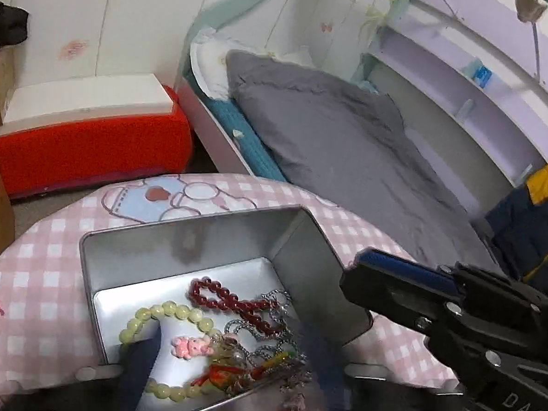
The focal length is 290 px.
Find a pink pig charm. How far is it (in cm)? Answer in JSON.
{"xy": [186, 348], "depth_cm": 17.0}
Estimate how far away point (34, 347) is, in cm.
13.9
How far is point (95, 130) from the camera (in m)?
0.837
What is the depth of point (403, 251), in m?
0.321
